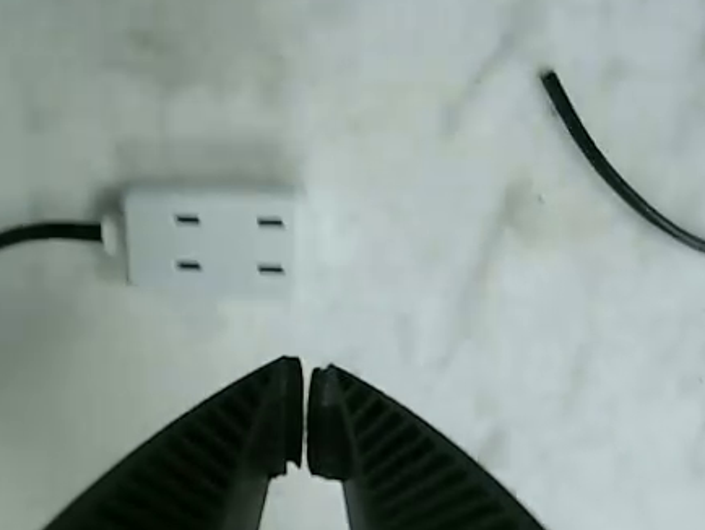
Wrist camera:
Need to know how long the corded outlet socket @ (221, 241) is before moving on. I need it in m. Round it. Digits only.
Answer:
0.04
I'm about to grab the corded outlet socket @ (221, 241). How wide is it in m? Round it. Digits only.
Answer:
0.03
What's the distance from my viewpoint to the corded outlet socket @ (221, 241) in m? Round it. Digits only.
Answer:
0.19
